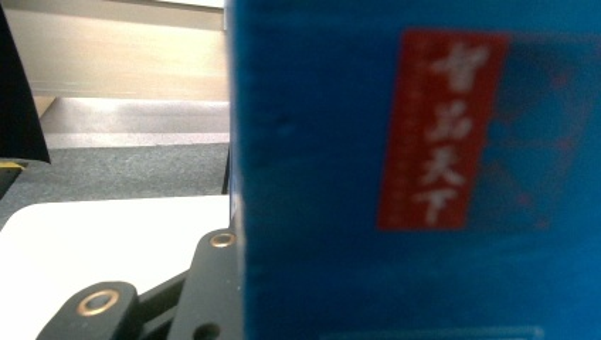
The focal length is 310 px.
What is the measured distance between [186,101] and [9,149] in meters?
0.75

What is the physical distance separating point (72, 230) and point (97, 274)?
78 mm

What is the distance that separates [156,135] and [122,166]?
0.30 meters

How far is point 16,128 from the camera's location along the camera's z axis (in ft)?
3.52

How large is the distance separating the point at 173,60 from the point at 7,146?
698 millimetres

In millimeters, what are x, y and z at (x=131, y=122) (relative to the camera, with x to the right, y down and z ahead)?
(-941, -264, 1695)

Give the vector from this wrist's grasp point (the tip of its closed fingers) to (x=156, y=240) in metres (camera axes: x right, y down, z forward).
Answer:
(-0.192, 0.081, 0.273)

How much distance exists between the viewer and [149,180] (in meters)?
1.45

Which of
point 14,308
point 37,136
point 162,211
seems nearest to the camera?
point 14,308

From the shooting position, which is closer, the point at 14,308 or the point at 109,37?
the point at 14,308

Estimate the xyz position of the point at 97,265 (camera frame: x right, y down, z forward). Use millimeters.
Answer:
(-232, 109, 347)

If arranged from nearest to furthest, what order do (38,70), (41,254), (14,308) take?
(14,308), (41,254), (38,70)

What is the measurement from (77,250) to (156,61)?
1.25 meters

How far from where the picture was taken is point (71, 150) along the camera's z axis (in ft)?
4.97

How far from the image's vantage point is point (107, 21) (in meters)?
1.23

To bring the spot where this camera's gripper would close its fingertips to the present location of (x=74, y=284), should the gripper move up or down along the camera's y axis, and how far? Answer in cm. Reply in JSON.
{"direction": "down", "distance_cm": 11.5}

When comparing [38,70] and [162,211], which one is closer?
[162,211]

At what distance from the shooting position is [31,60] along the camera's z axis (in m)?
1.24

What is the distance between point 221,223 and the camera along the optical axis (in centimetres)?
42.4

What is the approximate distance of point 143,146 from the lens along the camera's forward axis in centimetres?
163.2

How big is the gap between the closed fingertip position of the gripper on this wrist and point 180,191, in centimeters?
142.9

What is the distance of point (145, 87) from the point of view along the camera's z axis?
145.2 cm

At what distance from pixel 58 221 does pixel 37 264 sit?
2.45 inches

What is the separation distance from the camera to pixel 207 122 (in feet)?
5.75

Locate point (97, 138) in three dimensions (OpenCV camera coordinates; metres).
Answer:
(-1.081, -0.170, 1.618)
